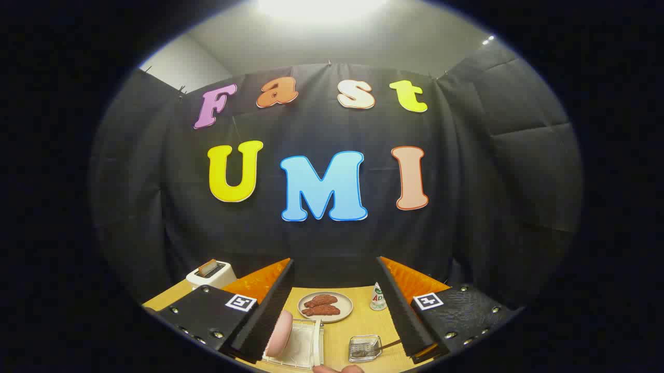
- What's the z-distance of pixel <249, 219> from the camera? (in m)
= 0.629
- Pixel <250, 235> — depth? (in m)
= 0.628
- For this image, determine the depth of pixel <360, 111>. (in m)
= 0.637
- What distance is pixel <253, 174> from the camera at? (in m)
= 0.628
